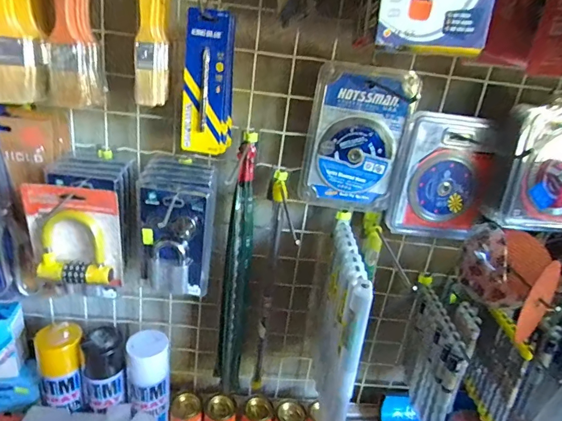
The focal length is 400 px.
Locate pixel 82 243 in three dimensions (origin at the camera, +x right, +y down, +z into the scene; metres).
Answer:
(-0.252, 0.042, 0.501)

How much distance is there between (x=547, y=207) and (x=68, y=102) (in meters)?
0.619

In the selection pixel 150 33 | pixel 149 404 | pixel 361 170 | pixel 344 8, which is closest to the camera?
pixel 150 33

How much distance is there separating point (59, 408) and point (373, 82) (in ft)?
2.195

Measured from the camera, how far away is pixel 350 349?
457 millimetres

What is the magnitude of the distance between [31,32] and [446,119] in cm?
51.0

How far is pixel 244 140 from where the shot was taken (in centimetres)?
55.6

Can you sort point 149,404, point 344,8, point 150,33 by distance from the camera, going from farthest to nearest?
1. point 149,404
2. point 344,8
3. point 150,33

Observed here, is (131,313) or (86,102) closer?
(86,102)

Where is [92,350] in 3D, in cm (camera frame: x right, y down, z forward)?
(-28.7, 21.4, 60.1)

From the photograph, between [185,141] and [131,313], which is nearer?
[185,141]

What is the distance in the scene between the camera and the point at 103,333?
617mm

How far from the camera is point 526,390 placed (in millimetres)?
622

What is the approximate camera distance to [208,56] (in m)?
0.464

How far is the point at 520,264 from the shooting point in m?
0.506

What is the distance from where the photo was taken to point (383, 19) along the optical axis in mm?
317

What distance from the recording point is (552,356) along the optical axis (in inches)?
22.92

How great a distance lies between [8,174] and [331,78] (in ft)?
1.422

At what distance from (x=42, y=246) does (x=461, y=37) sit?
0.493 m

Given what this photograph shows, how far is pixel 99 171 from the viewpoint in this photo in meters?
0.505

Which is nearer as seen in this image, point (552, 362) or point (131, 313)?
point (552, 362)

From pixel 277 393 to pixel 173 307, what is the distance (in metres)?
0.261

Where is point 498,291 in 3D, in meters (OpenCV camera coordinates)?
(0.290, 0.108, 0.528)
